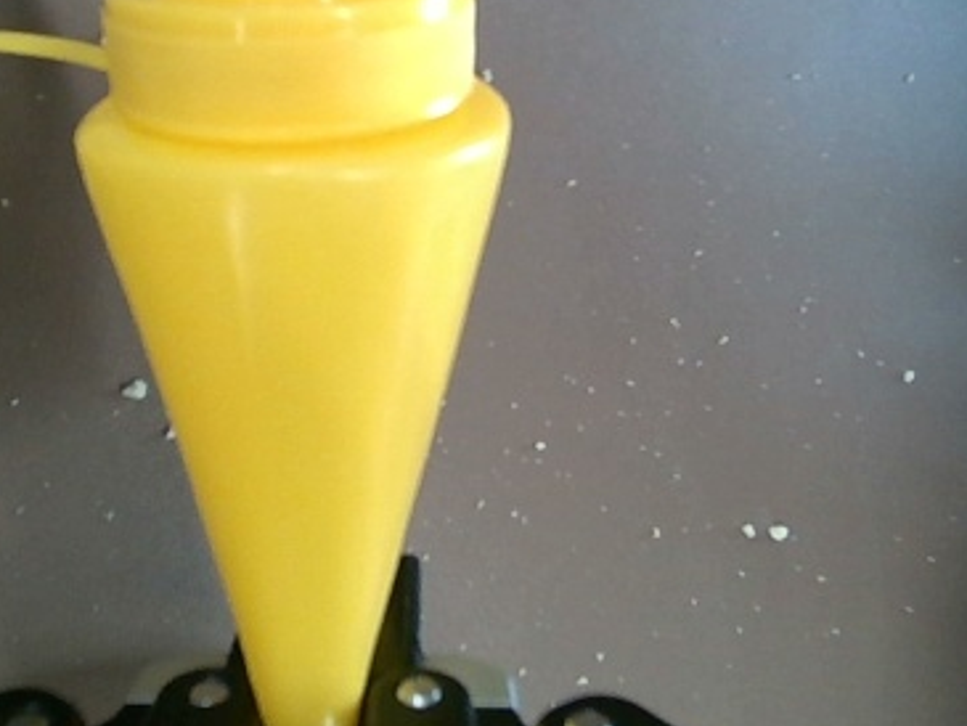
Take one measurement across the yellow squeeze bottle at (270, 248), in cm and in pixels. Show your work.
True size: about 4.0 cm
Edges: (126, 291), (497, 182)
Size in pixels = sqrt((497 - 126)^2 + (291 - 182)^2) = 387 px
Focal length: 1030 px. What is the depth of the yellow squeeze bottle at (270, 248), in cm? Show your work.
Depth = focal length * true size / size in pixels = 1030 * 4.0 / 387 = 10.6 cm
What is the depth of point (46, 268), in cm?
20.7
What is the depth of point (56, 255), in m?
0.21
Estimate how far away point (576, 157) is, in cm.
26.8
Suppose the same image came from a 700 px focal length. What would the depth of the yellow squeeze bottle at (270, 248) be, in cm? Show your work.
Depth = focal length * true size / size in pixels = 700 * 4.0 / 387 = 7.2 cm
